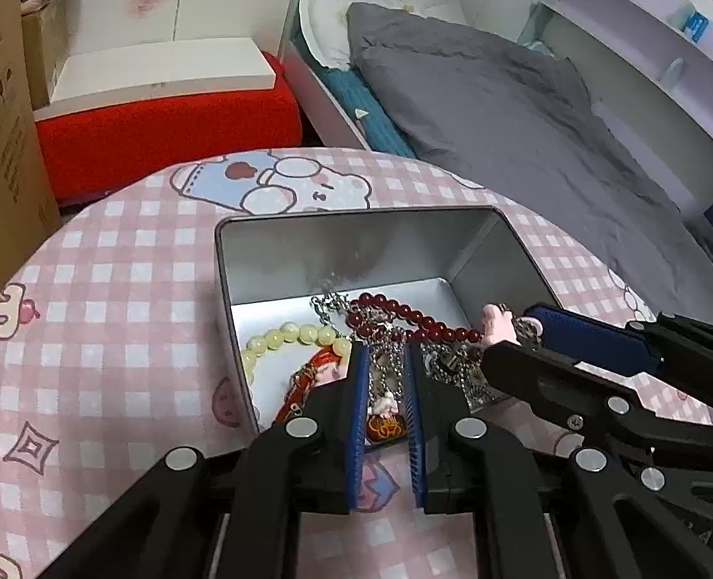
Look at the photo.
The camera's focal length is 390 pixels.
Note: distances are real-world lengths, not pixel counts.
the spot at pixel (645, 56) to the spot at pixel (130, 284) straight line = 1.72 metres
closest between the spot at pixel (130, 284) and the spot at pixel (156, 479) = the spot at pixel (156, 479)
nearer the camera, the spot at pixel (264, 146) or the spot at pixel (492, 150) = the spot at pixel (492, 150)
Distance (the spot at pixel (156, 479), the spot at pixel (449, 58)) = 1.23 metres
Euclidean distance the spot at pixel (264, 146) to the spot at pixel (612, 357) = 1.10 metres
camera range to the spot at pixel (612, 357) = 0.13 metres
